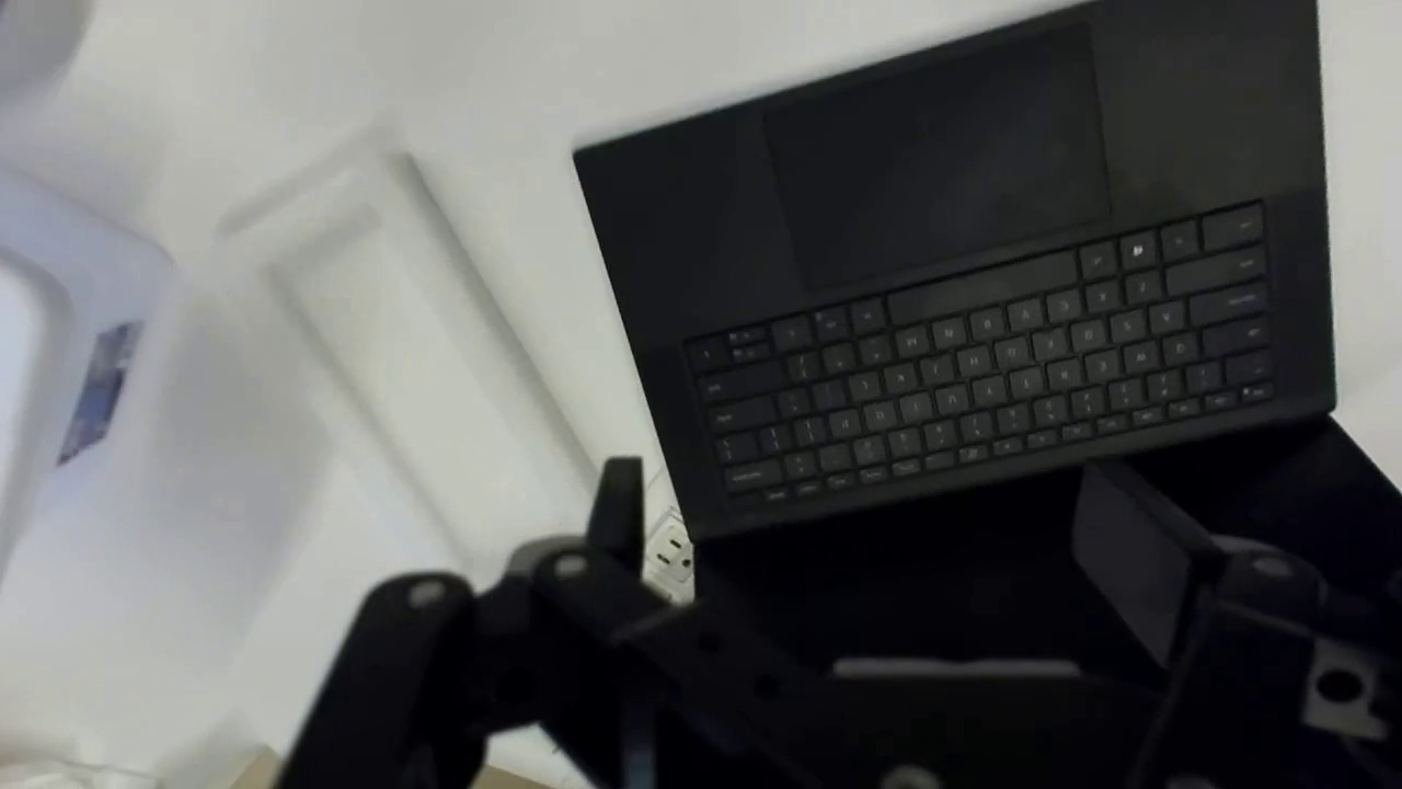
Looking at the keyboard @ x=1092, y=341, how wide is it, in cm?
~10.2 cm
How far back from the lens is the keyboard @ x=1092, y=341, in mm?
~406 mm
